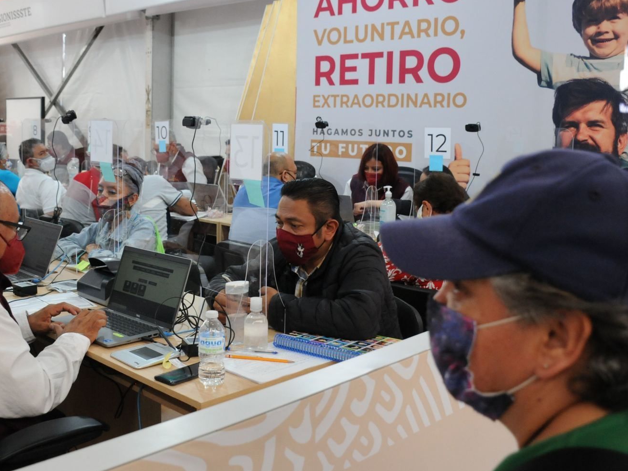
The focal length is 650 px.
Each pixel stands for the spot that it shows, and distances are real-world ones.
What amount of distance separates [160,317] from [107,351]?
0.96 ft

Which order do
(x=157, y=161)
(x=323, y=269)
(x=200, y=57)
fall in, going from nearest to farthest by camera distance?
1. (x=323, y=269)
2. (x=157, y=161)
3. (x=200, y=57)

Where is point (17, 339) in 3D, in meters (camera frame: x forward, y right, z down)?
(1.85, -0.87, 0.31)

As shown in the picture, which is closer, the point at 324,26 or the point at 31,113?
the point at 324,26

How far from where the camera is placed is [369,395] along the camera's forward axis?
4.41 feet

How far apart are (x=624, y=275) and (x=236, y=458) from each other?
68cm

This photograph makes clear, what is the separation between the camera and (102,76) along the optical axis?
31.5 feet

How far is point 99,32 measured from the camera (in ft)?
31.4

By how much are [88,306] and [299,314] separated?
3.47 feet

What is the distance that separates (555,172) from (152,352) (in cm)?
188

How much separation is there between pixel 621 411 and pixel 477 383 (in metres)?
0.18

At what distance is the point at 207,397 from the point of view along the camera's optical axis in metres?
1.95

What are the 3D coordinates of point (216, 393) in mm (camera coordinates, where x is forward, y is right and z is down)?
(1992, -302, 485)

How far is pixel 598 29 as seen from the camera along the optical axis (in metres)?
5.10

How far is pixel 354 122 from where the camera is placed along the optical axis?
6.52 metres

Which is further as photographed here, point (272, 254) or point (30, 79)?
point (30, 79)

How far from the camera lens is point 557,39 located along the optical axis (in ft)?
17.3

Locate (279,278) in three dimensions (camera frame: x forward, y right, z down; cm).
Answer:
(282, -15, 19)

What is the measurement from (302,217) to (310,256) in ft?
0.55

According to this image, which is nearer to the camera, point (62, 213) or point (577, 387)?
point (577, 387)

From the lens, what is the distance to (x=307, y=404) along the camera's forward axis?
3.99 feet

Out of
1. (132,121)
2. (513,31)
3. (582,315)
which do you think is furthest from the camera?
(513,31)

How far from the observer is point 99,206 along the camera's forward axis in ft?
14.0
